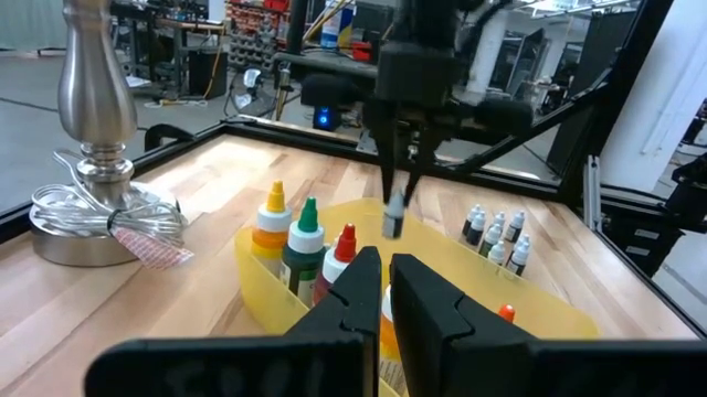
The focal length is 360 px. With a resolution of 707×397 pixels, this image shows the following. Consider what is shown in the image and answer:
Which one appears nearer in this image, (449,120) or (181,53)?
(449,120)

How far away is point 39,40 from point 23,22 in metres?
0.18

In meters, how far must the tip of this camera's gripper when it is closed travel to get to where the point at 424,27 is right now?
0.21

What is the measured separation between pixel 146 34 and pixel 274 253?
426.2 cm

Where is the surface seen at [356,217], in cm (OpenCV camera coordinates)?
(0.0, 1.8, 40.5)

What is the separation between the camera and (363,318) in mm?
63

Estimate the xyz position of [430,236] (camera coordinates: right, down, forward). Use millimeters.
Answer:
(80, 37, 391)

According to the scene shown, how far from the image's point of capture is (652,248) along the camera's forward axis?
759mm

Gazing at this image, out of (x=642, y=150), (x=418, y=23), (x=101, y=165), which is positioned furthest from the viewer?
(x=642, y=150)

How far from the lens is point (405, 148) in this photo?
305 mm

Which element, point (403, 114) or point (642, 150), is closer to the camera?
point (403, 114)

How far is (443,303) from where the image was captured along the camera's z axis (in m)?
0.07

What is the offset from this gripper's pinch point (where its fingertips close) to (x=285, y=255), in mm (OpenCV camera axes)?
(-68, 24, 183)

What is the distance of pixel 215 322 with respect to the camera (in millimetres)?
327

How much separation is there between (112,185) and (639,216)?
3.002ft

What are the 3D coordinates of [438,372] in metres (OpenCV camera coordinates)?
(0.015, 0.031, 0.064)

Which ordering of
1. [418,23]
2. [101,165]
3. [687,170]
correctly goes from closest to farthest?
[418,23] → [101,165] → [687,170]

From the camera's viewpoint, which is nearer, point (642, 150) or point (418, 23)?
point (418, 23)

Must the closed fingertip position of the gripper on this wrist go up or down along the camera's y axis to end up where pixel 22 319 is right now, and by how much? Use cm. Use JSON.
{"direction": "down", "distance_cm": 7.9}

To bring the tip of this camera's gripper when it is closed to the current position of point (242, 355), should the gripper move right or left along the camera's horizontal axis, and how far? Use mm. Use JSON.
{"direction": "left", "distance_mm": 21}

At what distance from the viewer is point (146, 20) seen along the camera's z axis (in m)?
3.54

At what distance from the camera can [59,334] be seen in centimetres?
28.9

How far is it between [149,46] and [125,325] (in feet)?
13.84

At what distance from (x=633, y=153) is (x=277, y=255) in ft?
13.31

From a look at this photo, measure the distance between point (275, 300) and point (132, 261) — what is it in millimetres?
206

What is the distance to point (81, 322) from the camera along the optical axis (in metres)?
0.30

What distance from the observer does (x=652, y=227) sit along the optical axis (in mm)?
739
